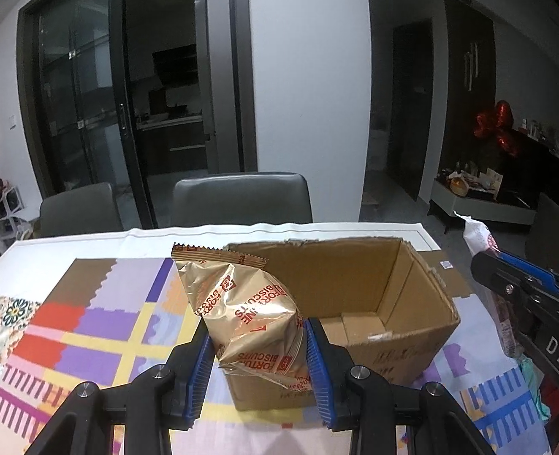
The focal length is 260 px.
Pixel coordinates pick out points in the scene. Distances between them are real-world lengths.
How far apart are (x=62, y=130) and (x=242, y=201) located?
1.56 metres

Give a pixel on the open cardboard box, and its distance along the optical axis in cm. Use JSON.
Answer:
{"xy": [385, 283], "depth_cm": 35.5}

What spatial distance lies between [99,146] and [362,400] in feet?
5.90

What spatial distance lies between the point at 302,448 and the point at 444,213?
8.242 ft

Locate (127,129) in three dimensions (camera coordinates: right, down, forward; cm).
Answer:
(-85.8, -59.9, 124.7)

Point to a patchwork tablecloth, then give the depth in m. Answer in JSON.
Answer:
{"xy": [85, 334], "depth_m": 0.334}

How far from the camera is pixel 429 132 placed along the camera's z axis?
223.4cm

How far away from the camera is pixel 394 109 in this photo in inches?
115.67

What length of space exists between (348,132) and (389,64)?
2.52 meters

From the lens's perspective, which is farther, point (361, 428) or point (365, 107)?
point (365, 107)

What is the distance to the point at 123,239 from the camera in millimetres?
605

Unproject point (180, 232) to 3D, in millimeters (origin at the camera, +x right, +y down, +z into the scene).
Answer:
(-250, 10, 629)

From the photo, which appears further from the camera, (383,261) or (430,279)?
(383,261)

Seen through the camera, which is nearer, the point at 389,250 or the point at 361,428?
the point at 361,428

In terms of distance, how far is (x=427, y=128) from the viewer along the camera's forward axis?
2.27m

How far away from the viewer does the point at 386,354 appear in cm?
20.0

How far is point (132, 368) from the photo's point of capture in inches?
11.50

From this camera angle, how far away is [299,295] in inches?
13.77

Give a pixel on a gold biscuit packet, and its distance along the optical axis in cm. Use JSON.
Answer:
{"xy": [246, 308], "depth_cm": 9.6}

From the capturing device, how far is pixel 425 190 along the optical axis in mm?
2420
